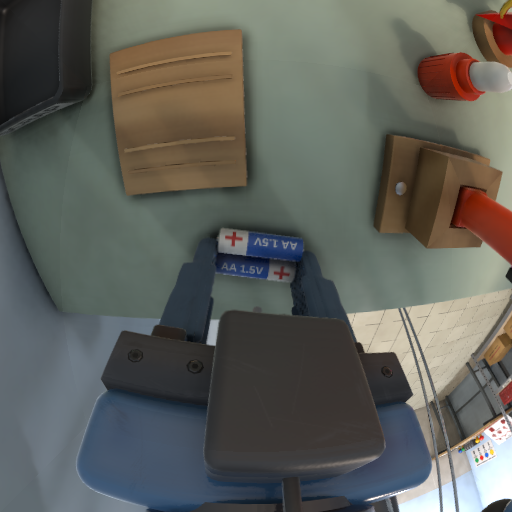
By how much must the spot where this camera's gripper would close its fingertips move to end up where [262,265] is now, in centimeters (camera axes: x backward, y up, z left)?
(0.9, -0.1, -0.4)

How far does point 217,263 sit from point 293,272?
0.046 meters

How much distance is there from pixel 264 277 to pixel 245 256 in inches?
0.68

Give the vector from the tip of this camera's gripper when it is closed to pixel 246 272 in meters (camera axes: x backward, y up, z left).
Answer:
(0.009, -0.005, 0.006)

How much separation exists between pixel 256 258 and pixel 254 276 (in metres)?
0.011

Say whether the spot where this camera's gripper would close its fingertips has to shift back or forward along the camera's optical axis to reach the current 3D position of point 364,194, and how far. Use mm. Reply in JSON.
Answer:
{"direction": "back", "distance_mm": 20}

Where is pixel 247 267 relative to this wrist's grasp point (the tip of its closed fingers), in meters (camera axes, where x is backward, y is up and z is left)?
(0.010, -0.002, 0.005)

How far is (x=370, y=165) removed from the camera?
12.8 cm

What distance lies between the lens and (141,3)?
74 millimetres

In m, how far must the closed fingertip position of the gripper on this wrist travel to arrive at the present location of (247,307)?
0.043

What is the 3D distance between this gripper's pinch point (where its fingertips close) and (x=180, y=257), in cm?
5.0

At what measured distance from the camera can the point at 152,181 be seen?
12.4cm

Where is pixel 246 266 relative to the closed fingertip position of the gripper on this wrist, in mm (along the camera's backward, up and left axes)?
(10, -2, 6)

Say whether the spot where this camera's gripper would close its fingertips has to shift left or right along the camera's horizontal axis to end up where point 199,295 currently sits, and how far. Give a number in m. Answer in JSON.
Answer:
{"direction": "left", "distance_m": 0.024}

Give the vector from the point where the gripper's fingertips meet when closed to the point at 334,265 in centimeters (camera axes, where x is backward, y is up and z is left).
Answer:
(-0.7, -0.2, -5.4)

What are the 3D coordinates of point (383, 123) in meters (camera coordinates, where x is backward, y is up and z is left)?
(-0.115, 0.075, -0.072)

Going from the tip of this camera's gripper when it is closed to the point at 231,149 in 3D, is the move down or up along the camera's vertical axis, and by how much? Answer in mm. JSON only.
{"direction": "up", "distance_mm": 58}

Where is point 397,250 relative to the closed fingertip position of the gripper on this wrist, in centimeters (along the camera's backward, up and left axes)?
(-0.1, 0.8, -10.2)

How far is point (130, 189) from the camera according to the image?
12.6cm

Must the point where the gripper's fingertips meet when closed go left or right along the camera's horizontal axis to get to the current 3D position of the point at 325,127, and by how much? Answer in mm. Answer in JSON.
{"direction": "right", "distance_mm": 37}
